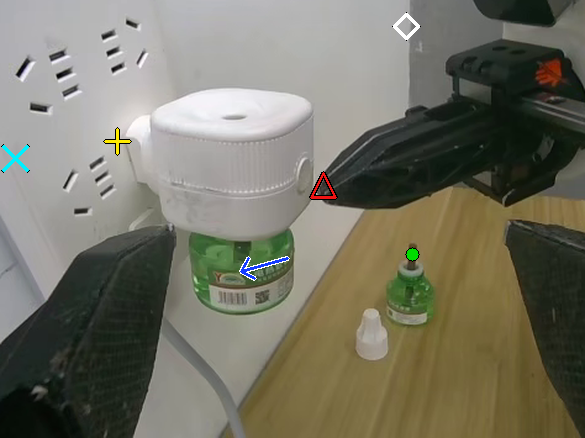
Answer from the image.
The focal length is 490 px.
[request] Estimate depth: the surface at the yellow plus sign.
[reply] Its depth is about 20.0 cm.
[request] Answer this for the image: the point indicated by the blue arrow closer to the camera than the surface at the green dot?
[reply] yes
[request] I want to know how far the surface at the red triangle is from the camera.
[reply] Close to 17.4 cm.
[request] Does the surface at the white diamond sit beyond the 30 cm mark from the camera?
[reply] yes
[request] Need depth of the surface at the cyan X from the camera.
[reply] 16.7 cm or so.
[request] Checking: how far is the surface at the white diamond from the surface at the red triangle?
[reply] Around 56.9 cm, point to point.
